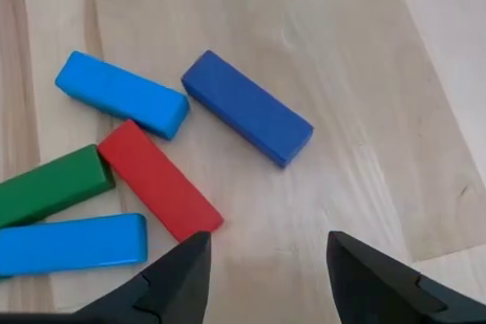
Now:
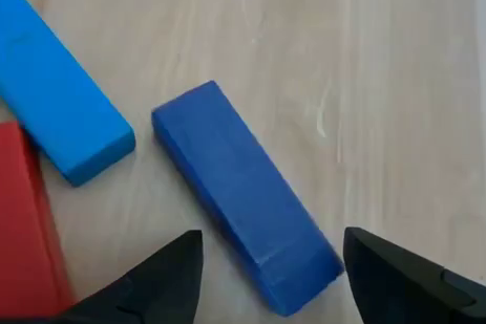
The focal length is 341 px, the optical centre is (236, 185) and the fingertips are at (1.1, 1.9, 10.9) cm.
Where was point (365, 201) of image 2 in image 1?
[336, 82]
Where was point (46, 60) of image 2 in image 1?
[126, 84]
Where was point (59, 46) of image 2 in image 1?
[128, 74]
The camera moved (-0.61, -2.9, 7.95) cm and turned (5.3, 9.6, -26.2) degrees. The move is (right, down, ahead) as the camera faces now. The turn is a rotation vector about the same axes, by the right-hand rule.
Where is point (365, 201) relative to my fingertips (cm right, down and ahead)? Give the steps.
Match in image 1: (336, 82)
Lens distortion: small
Without the rotation = (336, 82) rotated by (-5.3, -9.6, 26.2) degrees = (303, 157)
Disparity in x = 303 - 365 = -62 px
Pixels from centre = 303 - 236 = 67 px
Depth = (focal length · move right - pixels from centre · move ahead) / disparity = (341 · (-0.61) - 67 · 7.95) / (-62) = (-208.01 - 532.65) / (-62) = -740.66 / (-62) = 11.9 cm
Right of the camera = (x - centre x) · depth / focal length = (365 - 236) · 11.9 / 341 = 4.5 cm
Down from the camera = (y - centre y) · depth / focal length = (201 - 185) · 11.9 / 341 = 0.6 cm
From the fingertips = (right, down, depth) - fingertips = (4.5, 0.6, 11.9) - (1.1, 1.9, 10.9) = (3.4, -1.3, 1.0) cm
Would the fingertips close on that exact spot? maybe
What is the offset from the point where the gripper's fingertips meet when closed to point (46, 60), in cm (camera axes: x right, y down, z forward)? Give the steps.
Match in image 1: (126, 84)
Lens distortion: small
Without the rotation = (126, 84) rotated by (-5.3, -9.6, 26.2) degrees = (117, 60)
Disparity in x = 117 - 46 = 71 px
Pixels from centre = 117 - 236 = -119 px
Depth = (focal length · move right - pixels from centre · move ahead) / disparity = (341 · (-0.61) - (-119) · 7.95) / 71 = (-208.01 - (-946.05)) / 71 = 738.04 / 71 = 10.4 cm
Right of the camera = (x - centre x) · depth / focal length = (46 - 236) · 10.4 / 341 = -5.8 cm
Down from the camera = (y - centre y) · depth / focal length = (60 - 185) · 10.4 / 341 = -3.8 cm
From the fingertips = (right, down, depth) - fingertips = (-5.8, -3.8, 10.4) - (1.1, 1.9, 10.9) = (-6.9, -5.7, -0.5) cm
Would the fingertips close on that exact spot? no
